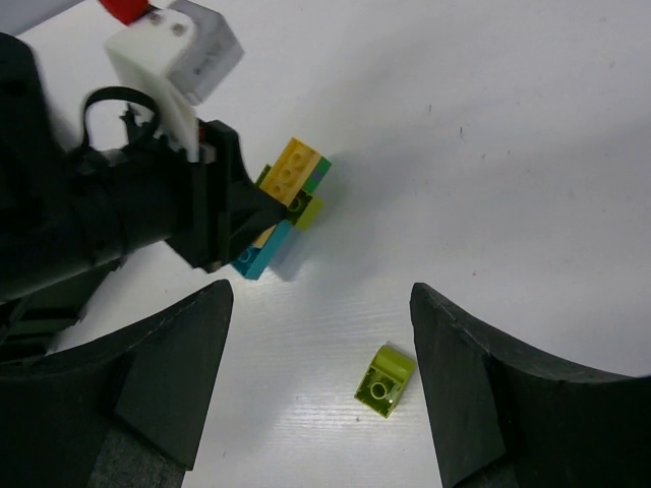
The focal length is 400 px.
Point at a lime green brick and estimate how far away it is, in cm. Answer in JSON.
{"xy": [388, 375], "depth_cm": 32.8}
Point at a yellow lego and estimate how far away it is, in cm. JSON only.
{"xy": [288, 175], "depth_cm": 33.2}
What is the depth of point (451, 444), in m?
0.097
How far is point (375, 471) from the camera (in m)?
0.342
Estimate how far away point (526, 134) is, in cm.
32.8
